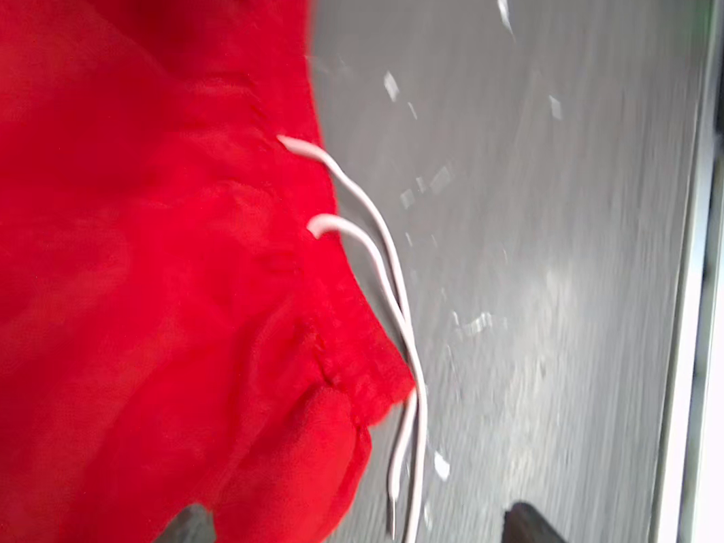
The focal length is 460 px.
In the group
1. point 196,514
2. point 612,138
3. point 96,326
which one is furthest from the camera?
point 612,138

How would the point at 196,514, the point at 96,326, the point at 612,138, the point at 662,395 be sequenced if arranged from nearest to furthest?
the point at 196,514 → the point at 96,326 → the point at 662,395 → the point at 612,138

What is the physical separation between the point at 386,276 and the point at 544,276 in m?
0.10

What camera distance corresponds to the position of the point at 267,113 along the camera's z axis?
0.29m

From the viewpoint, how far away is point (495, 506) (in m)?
0.25

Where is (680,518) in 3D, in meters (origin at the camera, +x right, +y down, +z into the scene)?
(0.174, 0.127, 0.255)

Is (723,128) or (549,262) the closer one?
(549,262)

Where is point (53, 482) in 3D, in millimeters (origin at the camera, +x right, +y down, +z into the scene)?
(-152, 97, 219)

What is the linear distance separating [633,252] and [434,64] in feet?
0.58

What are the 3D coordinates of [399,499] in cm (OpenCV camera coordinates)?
(2.0, 11.5, 24.6)

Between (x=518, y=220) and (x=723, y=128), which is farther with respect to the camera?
(x=723, y=128)

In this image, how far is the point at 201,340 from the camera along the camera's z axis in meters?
0.25

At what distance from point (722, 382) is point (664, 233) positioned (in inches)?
3.56

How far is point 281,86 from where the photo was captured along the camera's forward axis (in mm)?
302

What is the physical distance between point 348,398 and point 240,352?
64 mm

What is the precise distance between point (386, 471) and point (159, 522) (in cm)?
11.7

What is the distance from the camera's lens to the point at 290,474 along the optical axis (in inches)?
9.15

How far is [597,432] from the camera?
264mm

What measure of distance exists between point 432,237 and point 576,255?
0.09 m

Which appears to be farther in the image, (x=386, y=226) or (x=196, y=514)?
(x=386, y=226)

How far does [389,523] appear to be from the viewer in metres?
0.24

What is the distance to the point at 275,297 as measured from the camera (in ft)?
0.85

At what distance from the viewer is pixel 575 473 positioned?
257mm
